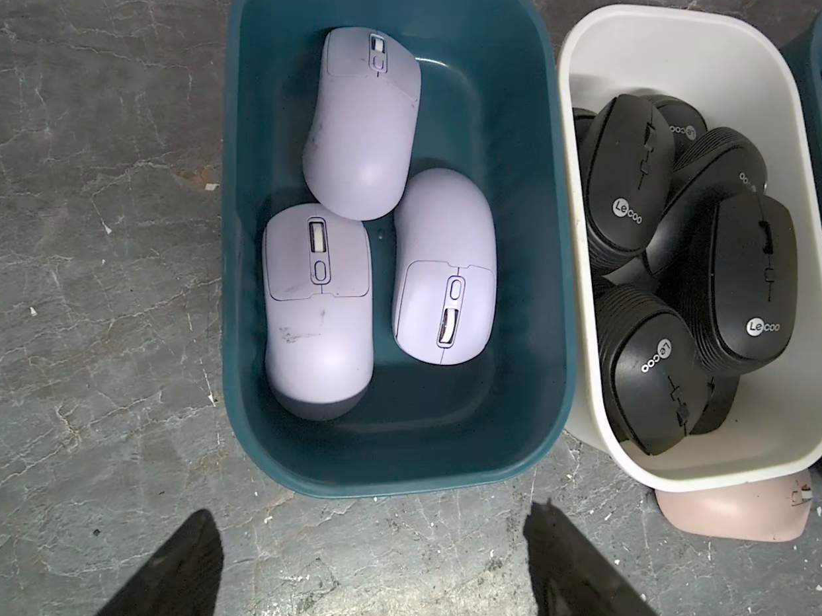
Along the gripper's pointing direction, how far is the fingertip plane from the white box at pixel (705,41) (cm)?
Projected onto the approach axis, the distance from the fingertips to the white box at pixel (705,41) comes to 24.5 cm.
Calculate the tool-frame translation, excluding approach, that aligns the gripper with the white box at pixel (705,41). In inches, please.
To line the gripper up with the white box at pixel (705,41) in its own frame, it should move 8.0 in to the right and 3.6 in up.
